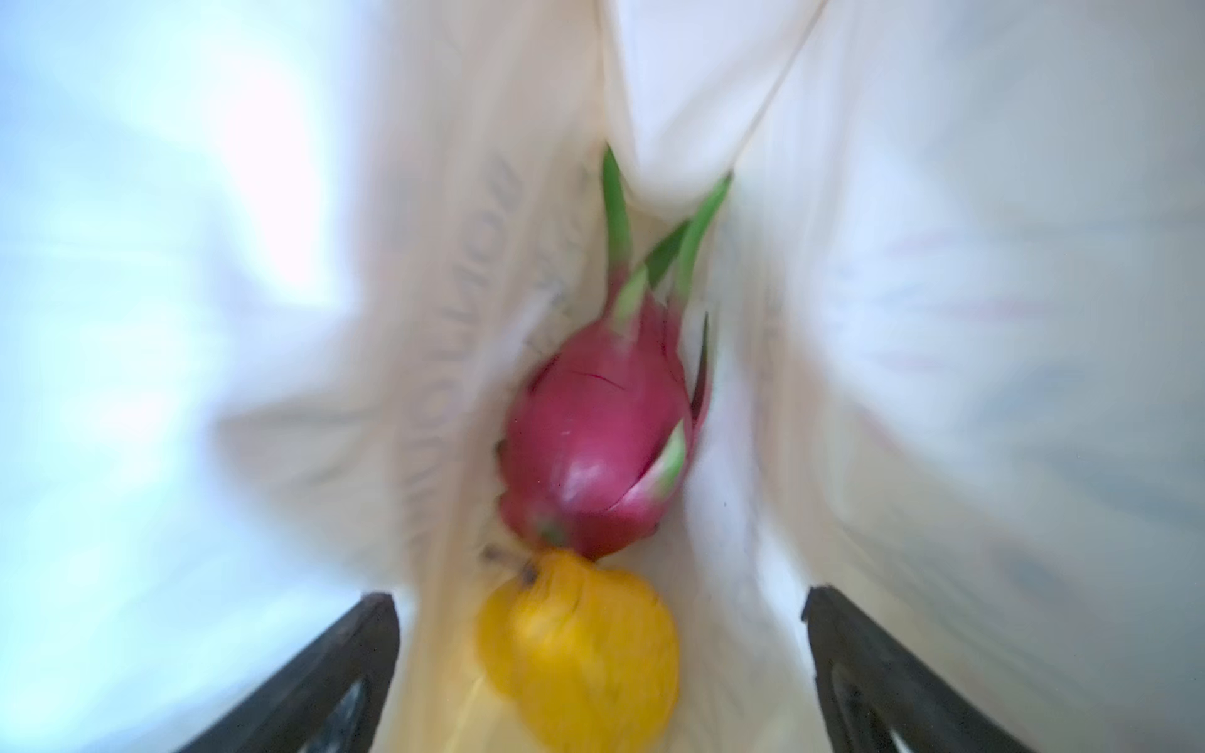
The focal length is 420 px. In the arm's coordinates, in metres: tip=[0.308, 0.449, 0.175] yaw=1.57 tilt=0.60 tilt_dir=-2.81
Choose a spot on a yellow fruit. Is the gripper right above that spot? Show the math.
Yellow fruit: pixel (575, 625)
Spot straight below the gripper: (641, 522)
Gap right in the picture ≈ -0.017 m
Gap up in the picture ≈ -0.023 m
Picture right, in the arm's axes = (cos(yaw), sin(yaw)) = (cos(1.57), sin(1.57)) = (0.001, 1.000)
Picture up, in the arm's axes = (-sin(yaw), cos(yaw)) = (-1.000, 0.001)
Move = gap right · picture right + gap up · picture up = -0.017 · (0.001, 1.000) + (-0.023) · (-1.000, 0.001) = (0.023, -0.017) m
Target = tip + move = (0.308, 0.449) + (0.023, -0.017) = (0.331, 0.432) m
Distance to move = √(0.023² + (-0.017)²) = 0.029 m
Lined up (within 0.02 m)? 0.029 ≥ 0.02, so no
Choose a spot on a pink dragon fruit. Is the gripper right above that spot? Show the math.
Pink dragon fruit: pixel (604, 419)
Spot straight below the gripper: (641, 522)
Gap right in the picture ≈ -0.012 m
Gap up in the picture ≈ 0.040 m
Picture right, in the arm's axes = (cos(yaw), sin(yaw)) = (cos(1.57), sin(1.57)) = (0.001, 1.000)
Picture up, in the arm's axes = (-sin(yaw), cos(yaw)) = (-1.000, 0.001)
Move = gap right · picture right + gap up · picture up = -0.012 · (0.001, 1.000) + 0.040 · (-1.000, 0.001) = (-0.040, -0.012) m
Target = tip + move = (0.308, 0.449) + (-0.040, -0.012) = (0.268, 0.437) m
Distance to move = √((-0.040)² + (-0.012)²) = 0.042 m
Lined up (within 0.02 m)? 0.042 ≥ 0.02, so no
